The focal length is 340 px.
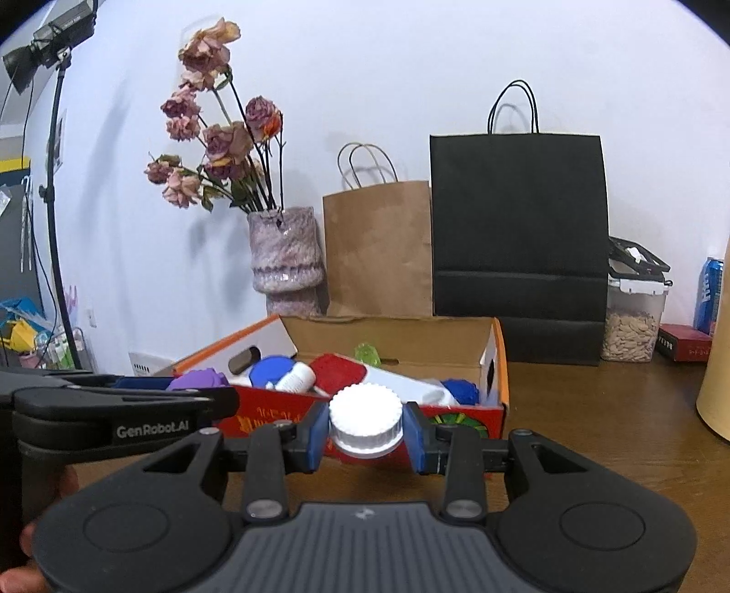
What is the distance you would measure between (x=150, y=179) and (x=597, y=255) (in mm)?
814

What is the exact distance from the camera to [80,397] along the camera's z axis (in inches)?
3.60

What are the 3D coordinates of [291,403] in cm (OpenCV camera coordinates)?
(-6.2, 6.1, 27.2)

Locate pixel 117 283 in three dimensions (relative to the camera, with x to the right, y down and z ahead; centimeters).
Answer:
(-94.7, -17.4, 102.6)

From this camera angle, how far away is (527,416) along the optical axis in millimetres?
319

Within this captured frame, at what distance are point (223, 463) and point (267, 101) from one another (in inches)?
19.99

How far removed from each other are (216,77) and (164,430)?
60.4cm

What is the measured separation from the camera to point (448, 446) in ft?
0.313

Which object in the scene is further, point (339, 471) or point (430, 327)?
point (430, 327)

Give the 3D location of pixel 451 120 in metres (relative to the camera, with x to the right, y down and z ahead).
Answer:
(0.143, -0.355, 0.484)

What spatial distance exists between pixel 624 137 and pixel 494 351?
451mm

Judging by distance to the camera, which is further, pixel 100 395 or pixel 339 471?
pixel 339 471

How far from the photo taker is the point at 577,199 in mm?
358

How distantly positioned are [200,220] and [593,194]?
0.841 meters

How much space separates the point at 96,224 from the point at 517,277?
147.2 cm

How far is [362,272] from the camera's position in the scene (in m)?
0.560

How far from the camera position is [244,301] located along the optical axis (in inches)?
30.62

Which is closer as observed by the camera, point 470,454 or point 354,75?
point 470,454

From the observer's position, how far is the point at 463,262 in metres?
0.451

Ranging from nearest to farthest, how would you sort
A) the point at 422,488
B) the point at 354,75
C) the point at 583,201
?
the point at 422,488 < the point at 583,201 < the point at 354,75

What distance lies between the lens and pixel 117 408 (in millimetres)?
89

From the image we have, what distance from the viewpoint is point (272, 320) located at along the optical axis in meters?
0.502

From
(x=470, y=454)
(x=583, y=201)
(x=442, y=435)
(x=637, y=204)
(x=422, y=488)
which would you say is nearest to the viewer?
(x=470, y=454)
